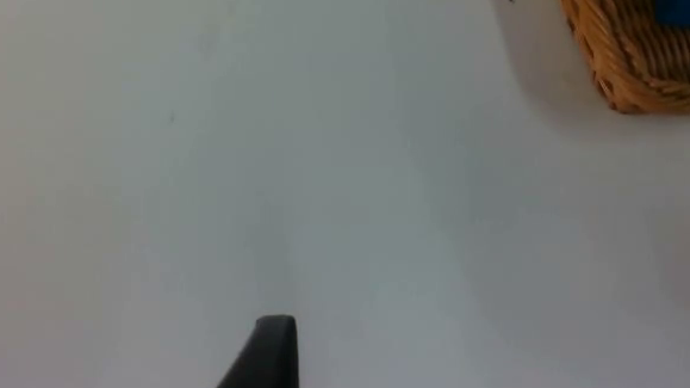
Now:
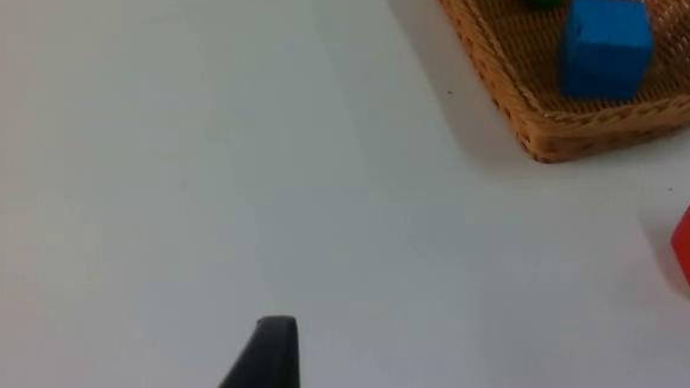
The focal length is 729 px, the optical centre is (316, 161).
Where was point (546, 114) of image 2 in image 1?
[652, 82]
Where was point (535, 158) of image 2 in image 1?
[613, 107]
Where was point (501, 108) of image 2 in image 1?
[578, 35]
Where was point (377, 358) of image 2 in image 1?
[406, 371]
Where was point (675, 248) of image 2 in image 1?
out of view
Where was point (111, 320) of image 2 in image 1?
[89, 307]
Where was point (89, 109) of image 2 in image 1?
[48, 0]
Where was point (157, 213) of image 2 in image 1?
[142, 160]
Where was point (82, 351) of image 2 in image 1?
[56, 347]
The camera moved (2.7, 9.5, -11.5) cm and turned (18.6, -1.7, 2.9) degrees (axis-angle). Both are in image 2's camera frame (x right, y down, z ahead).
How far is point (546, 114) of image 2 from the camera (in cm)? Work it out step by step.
In image 1: (652, 82)
Lens distortion: small
Corrected for the turn = (652, 82) rotated by (-18.6, 1.7, -2.9) degrees = (685, 304)
Disparity in y = 304 − 114 = 190 px
Pixels from centre = 304 − 161 = 143 px
Depth = (focal length × move down − pixels from centre × move ahead) ÷ disparity = (729 × 9.5 − 143 × (-11.5)) ÷ 190 = (6925.5 − (-1644.5)) ÷ 190 = 8570 ÷ 190 = 45.1 cm
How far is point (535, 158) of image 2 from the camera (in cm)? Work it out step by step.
In image 1: (613, 107)
Lens distortion: small
Corrected for the turn = (613, 107) rotated by (-18.6, 1.7, -2.9) degrees = (650, 332)
Disparity in y = 332 − 158 = 174 px
Pixels from centre = 332 − 161 = 171 px
Depth = (focal length × move down − pixels from centre × move ahead) ÷ disparity = (729 × 9.5 − 171 × (-11.5)) ÷ 174 = (6925.5 − (-1966.5)) ÷ 174 = 8892 ÷ 174 = 51.1 cm
